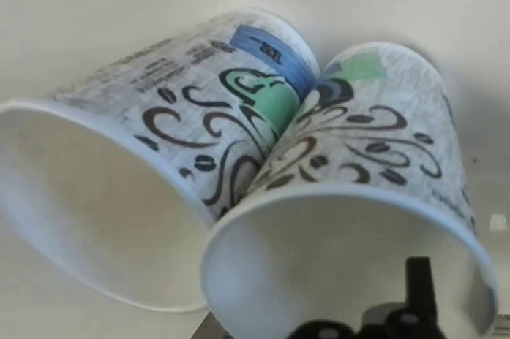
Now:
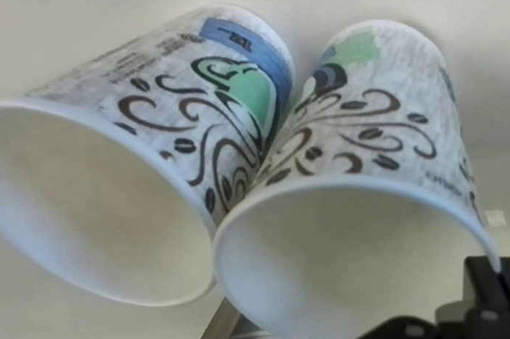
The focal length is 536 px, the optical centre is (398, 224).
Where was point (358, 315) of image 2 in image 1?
out of view
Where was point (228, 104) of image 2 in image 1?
[252, 118]
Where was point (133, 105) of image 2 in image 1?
[158, 118]
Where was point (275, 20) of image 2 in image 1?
[307, 32]
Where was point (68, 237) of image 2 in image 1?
[76, 231]
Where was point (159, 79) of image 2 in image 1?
[186, 90]
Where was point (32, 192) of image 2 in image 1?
[45, 184]
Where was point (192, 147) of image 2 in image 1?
[211, 165]
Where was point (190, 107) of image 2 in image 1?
[214, 121]
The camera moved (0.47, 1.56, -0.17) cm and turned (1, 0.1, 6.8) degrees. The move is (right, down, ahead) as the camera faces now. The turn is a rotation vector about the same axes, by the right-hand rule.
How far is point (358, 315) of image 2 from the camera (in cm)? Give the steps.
In image 1: out of view, so can't triangulate
Depth ≈ 18.6 cm
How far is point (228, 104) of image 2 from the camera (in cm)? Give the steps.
In image 1: (252, 118)
Lens distortion: small
With the camera's turn undone = (252, 118) rotated by (-1, -0.1, -6.8) degrees = (240, 146)
Shift in y = 146 − 104 = 42 px
Pixels from centre = 146 − 224 = -78 px
Depth = (focal length × move down − pixels from centre × move ahead) ÷ shift = (536 × 1.56 − (-78) × (-0.17)) ÷ 42 = (836.16 − 13.26) ÷ 42 = 822.9 ÷ 42 = 19.6 cm
